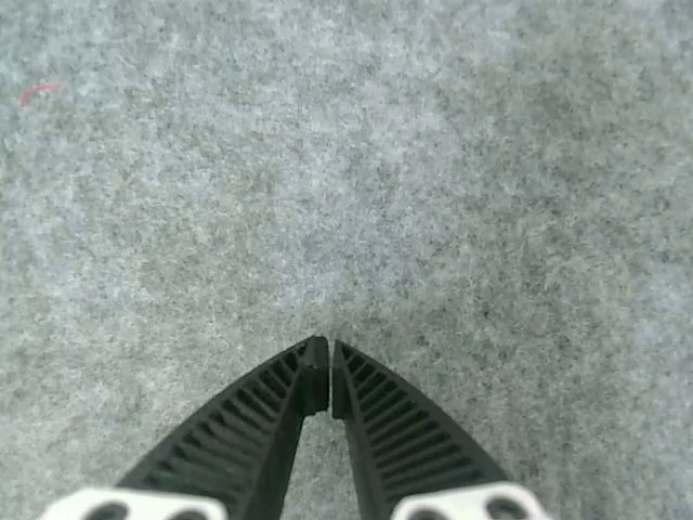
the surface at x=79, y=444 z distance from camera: 142 mm.
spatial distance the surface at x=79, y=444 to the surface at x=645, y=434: 168 mm.
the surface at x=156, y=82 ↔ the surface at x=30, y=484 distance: 125 mm.
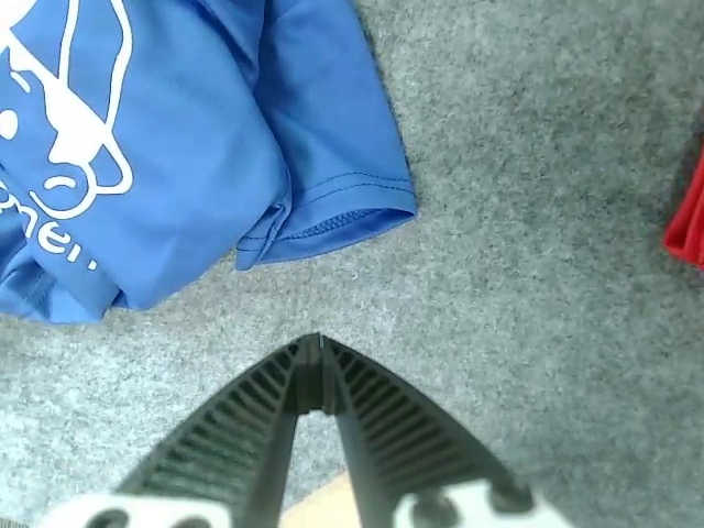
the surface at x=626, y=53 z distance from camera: 212 mm.
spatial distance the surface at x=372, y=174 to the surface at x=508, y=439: 144 mm.
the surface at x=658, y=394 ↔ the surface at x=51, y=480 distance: 316 mm.
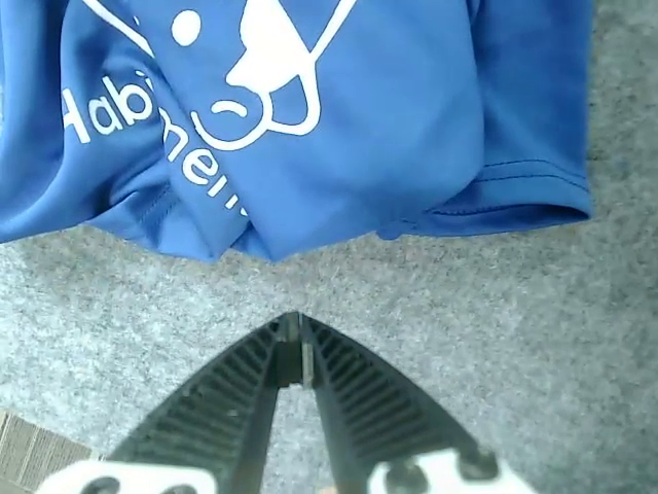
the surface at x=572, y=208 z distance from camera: 186 mm.
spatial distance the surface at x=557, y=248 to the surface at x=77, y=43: 204 mm.
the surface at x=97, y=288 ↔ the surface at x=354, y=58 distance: 164 mm.
